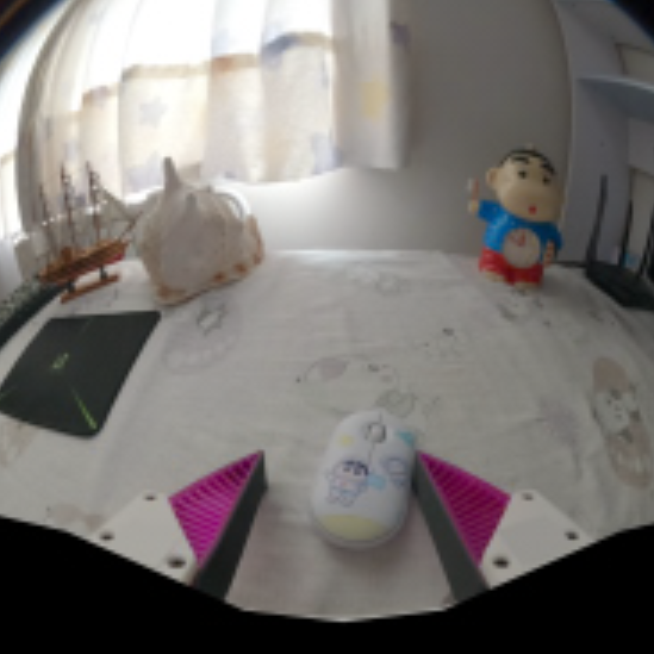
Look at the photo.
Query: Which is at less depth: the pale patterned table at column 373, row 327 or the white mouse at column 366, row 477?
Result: That would be the white mouse.
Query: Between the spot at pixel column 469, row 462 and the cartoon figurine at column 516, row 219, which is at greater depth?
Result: Probably the cartoon figurine at column 516, row 219.
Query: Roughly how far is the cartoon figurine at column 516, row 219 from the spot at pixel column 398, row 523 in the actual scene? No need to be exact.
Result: roughly 17 inches
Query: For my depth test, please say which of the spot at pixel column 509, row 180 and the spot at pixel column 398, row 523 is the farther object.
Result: the spot at pixel column 509, row 180
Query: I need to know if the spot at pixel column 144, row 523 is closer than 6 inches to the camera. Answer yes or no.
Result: Yes
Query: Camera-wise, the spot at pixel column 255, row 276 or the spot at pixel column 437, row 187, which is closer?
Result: It's the spot at pixel column 255, row 276.
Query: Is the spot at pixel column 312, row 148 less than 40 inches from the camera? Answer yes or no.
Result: Yes
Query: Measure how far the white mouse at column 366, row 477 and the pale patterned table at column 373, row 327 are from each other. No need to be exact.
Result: I get 8 inches.
